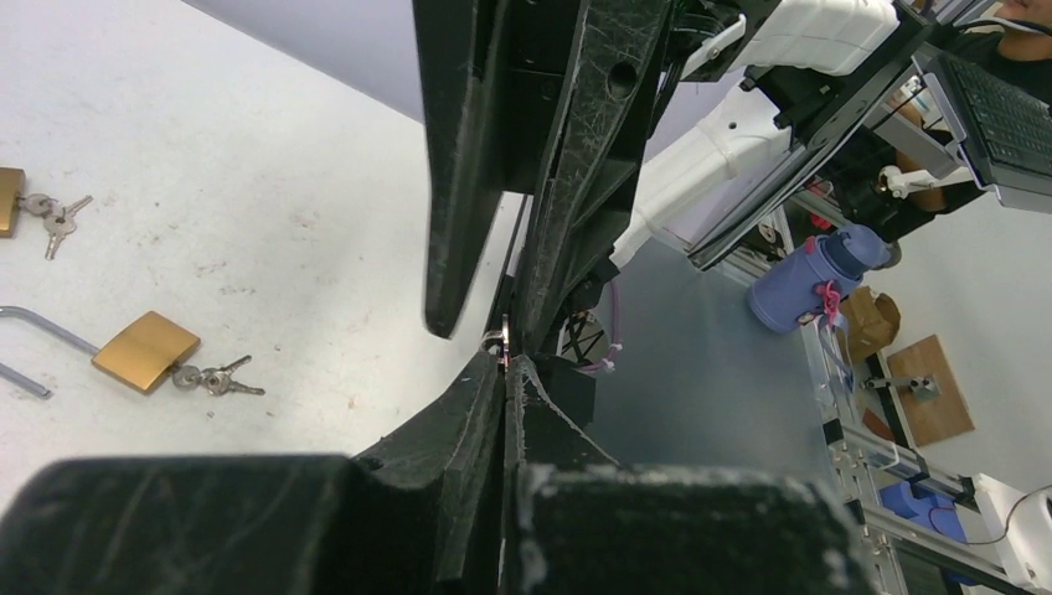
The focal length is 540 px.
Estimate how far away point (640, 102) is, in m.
0.161
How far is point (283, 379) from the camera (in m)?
0.460
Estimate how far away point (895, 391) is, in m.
2.387
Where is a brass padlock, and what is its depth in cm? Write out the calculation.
Pixel: (151, 347)
Endpoints: (126, 328), (167, 373)
Size in the image = sqrt((167 - 126)**2 + (373 - 328)**2) = 61 px
True size ~ 4.9 cm
Depth = focal length * true size / size in the image = 540 * 4.9 / 61 = 43.4 cm
